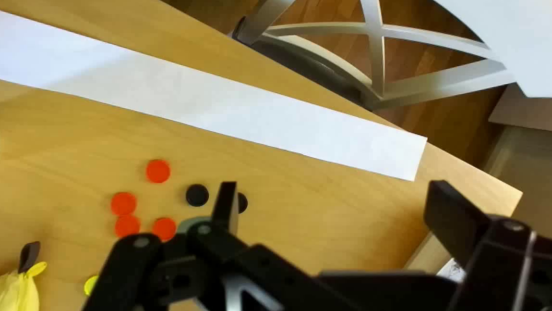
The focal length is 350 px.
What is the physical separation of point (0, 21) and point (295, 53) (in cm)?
47.2

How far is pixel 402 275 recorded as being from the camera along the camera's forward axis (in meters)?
0.10

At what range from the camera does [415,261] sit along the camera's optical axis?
57.8cm

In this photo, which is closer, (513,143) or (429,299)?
(429,299)

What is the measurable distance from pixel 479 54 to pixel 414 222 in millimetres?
275

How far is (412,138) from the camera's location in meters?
0.55

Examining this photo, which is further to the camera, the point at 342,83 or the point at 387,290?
the point at 342,83

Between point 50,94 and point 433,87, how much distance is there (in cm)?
57.9

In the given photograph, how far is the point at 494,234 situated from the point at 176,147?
0.41 meters

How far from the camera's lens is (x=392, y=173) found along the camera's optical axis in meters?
0.56

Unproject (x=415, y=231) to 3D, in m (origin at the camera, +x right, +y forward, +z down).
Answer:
(0.232, 0.593, 0.126)

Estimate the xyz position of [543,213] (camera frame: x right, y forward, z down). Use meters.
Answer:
(0.934, 1.259, 0.201)

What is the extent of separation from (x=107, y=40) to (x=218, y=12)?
810 millimetres

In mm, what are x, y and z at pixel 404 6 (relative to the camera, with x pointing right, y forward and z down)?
(485, 1338, -562)

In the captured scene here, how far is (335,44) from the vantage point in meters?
1.28

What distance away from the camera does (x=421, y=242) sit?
1.972 ft

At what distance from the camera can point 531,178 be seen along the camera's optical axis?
134.6 centimetres

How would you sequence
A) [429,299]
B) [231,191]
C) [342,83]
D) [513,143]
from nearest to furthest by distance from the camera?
[429,299] < [231,191] < [342,83] < [513,143]

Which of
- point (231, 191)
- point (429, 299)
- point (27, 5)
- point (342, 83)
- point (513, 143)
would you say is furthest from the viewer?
point (513, 143)

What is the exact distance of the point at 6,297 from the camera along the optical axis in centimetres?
41.7

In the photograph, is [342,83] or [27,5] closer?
[27,5]

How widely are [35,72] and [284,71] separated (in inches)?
11.84

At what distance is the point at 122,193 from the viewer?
0.46 m
